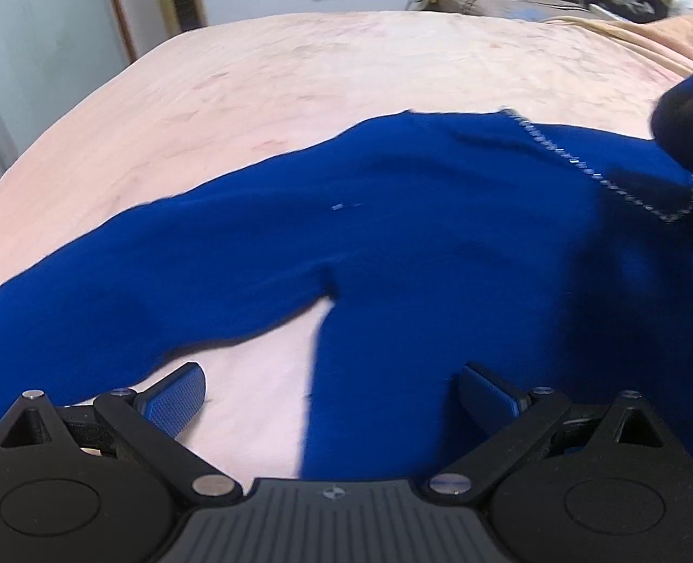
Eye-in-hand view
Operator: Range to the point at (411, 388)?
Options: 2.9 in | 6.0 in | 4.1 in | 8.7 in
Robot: 6.0 in
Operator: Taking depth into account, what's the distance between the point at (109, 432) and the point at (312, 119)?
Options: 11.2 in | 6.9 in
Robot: 11.2 in
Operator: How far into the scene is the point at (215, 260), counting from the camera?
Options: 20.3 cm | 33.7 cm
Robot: 20.3 cm
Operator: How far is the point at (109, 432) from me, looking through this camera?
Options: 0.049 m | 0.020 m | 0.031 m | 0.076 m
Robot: 0.076 m
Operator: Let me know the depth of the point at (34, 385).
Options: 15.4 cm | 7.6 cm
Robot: 15.4 cm
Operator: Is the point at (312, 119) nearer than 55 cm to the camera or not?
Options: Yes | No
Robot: Yes
